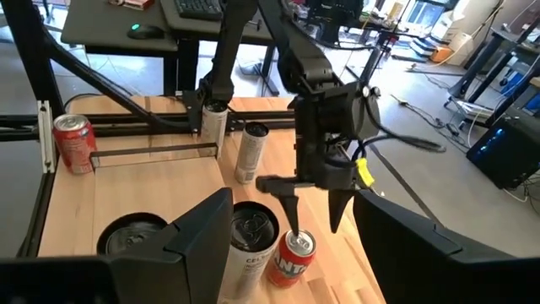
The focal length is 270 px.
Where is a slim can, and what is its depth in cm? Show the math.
Pixel: (256, 130)
Opposite edges: (239, 149), (261, 156)
Span in the image = √((261 - 239)² + (156 - 149)²) = 23 px
Real span ≈ 5.2 cm
Depth = focal length · real span / span in the image = 270 · 5.2 / 23 = 61.0 cm
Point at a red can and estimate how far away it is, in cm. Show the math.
Pixel: (72, 131)
Opposite edges: (67, 114), (85, 172)
Span in the image = √((85 - 67)² + (172 - 114)²) = 61 px
Real span ≈ 12.6 cm
Depth = focal length · real span / span in the image = 270 · 12.6 / 61 = 55.8 cm
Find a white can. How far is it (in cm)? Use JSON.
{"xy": [214, 108], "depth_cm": 63.4}
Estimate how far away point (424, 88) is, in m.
4.02
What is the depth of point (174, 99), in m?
0.87
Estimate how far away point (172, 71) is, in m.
1.60
